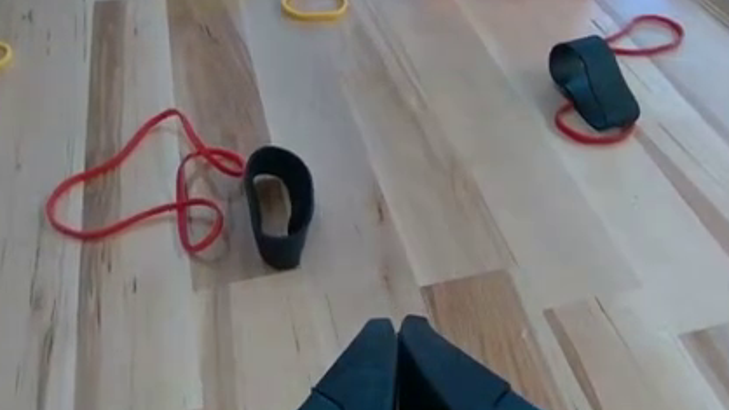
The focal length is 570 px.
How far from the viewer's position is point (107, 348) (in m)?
0.202

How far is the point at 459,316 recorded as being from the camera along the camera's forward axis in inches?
8.57

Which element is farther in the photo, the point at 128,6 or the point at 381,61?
the point at 128,6

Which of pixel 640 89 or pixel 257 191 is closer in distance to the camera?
pixel 257 191

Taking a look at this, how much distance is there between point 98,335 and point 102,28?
0.685 feet

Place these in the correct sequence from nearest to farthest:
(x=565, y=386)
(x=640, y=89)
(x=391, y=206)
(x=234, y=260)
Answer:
(x=565, y=386), (x=234, y=260), (x=391, y=206), (x=640, y=89)

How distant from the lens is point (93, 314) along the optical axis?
21.0 centimetres

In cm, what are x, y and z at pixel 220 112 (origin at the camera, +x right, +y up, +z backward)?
(-7.4, 4.7, -29.0)

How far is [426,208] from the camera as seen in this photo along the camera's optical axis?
9.97 inches

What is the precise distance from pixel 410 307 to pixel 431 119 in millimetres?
113

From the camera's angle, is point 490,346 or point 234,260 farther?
point 234,260

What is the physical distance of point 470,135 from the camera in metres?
0.287

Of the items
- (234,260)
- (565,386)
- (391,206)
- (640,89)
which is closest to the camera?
(565,386)

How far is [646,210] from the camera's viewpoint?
0.848ft

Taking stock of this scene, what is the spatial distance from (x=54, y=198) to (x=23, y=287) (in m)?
0.048

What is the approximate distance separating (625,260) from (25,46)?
33.5 centimetres

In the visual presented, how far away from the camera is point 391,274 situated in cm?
22.9

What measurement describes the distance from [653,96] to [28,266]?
31.6cm

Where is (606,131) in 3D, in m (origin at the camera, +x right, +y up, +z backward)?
(0.122, 0.036, -0.292)

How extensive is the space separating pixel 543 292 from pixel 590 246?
1.33 inches

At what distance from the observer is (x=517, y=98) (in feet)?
1.007

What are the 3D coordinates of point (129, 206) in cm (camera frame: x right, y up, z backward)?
(-10.4, -0.1, -24.6)

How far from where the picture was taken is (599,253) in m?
0.241
